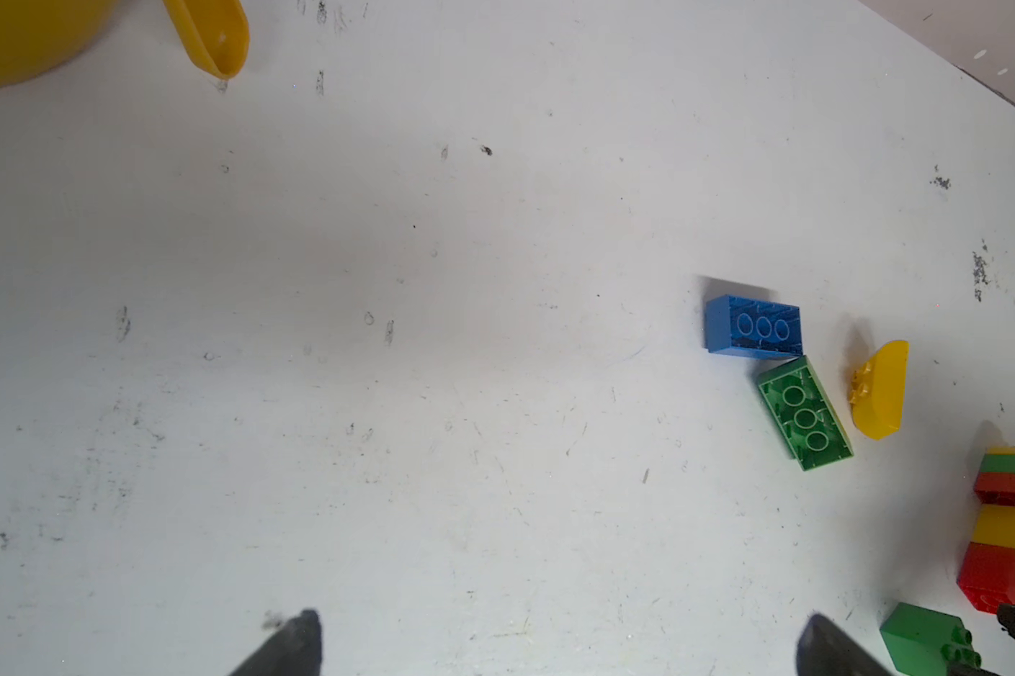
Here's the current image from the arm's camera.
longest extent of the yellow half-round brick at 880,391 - 6 cm
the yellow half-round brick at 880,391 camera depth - 34 cm
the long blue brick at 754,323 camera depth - 30 cm
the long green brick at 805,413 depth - 32 cm
